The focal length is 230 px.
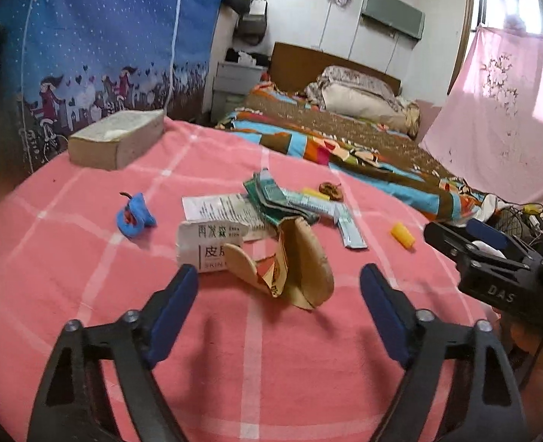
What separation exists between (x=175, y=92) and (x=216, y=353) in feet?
4.145

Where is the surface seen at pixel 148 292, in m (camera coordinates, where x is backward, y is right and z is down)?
(-0.122, -0.074, 0.044)

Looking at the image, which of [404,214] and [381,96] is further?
[381,96]

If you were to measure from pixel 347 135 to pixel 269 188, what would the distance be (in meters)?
1.085

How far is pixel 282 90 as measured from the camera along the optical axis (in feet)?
6.643

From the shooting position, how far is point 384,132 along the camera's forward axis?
4.863 feet

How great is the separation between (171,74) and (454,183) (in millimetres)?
1476

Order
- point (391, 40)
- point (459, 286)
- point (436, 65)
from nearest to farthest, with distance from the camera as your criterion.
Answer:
point (459, 286), point (436, 65), point (391, 40)

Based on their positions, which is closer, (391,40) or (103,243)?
(103,243)

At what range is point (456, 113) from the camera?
44.43 inches

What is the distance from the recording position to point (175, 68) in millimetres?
911

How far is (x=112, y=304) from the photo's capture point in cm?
10.9

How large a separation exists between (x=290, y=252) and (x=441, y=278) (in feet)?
0.573

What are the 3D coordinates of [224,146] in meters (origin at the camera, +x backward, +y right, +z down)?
(-0.289, -0.061, -0.096)

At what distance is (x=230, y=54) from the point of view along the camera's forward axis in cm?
175.7

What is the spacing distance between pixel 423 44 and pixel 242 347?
2.785 metres

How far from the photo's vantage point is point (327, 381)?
10.2 cm

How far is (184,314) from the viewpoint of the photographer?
9.0 centimetres

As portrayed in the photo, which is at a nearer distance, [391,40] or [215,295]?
[215,295]

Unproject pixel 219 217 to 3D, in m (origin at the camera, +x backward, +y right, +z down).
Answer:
(-0.178, -0.040, -0.003)

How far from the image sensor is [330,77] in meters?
1.647

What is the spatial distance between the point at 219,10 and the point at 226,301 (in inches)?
77.90

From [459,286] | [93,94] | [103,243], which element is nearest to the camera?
[459,286]
